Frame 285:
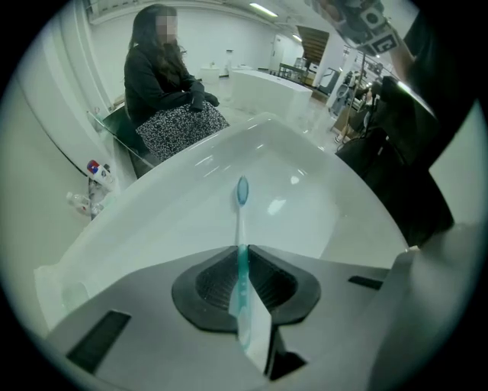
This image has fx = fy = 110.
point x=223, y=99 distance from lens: 205 cm
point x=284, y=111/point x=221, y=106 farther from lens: point x=221, y=106
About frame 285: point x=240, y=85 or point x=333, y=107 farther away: point x=333, y=107
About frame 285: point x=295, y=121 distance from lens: 187 cm
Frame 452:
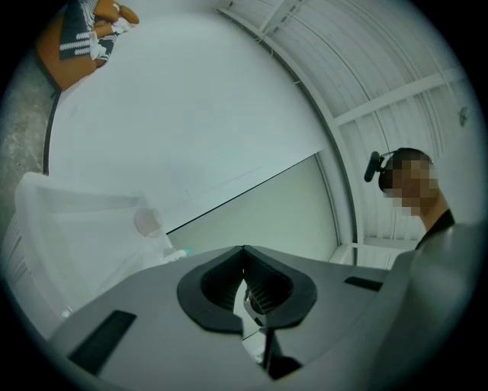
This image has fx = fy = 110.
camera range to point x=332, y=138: 126 cm
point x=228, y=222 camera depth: 80 cm
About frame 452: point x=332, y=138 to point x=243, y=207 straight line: 157 cm
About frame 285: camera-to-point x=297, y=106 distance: 163 cm
